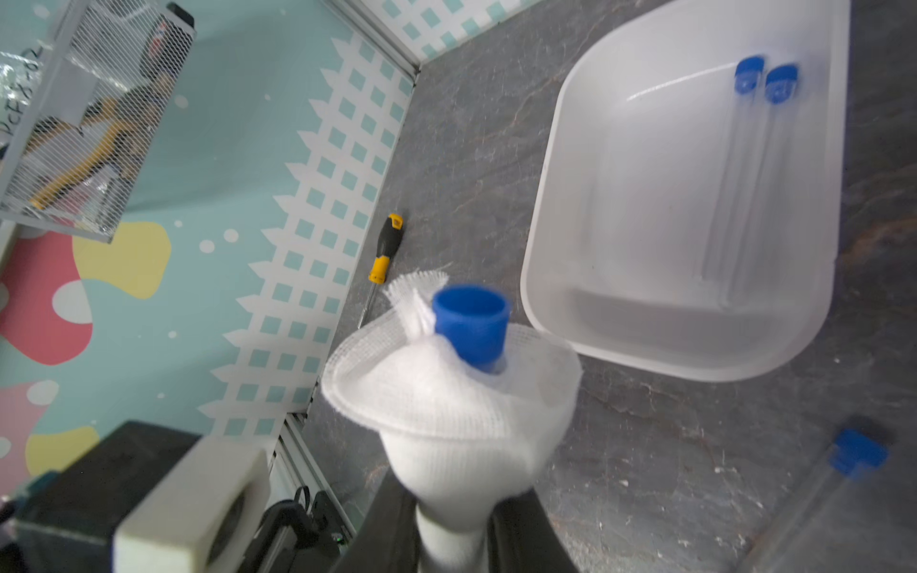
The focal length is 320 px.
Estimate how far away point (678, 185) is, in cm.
25.8
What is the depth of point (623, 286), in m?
0.266
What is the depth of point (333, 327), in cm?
68.2
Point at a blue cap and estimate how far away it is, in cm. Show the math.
Pixel: (781, 80)
Edge pixels: (781, 65), (781, 102)
Size in pixels = 102 - 65 = 37 px
Actual size ≈ 2.5 cm
Depth = focal length * actual size / size in pixels = 320 * 2.5 / 37 = 21.6 cm
